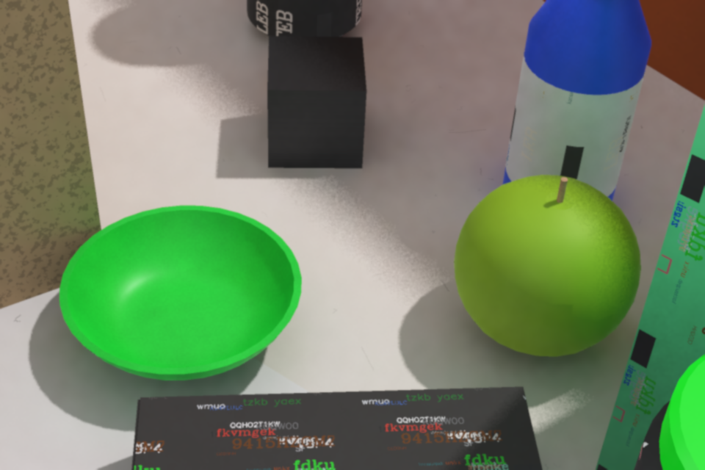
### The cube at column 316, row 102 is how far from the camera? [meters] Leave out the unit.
0.509

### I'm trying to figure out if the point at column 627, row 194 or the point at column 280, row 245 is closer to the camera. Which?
point at column 280, row 245

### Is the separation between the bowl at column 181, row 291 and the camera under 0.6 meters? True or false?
true

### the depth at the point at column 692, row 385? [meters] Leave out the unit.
0.281

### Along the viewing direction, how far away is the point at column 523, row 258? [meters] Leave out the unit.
0.412

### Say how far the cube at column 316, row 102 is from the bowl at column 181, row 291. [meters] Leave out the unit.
0.108

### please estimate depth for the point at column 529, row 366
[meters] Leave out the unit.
0.448

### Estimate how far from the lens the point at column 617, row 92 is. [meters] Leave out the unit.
0.460

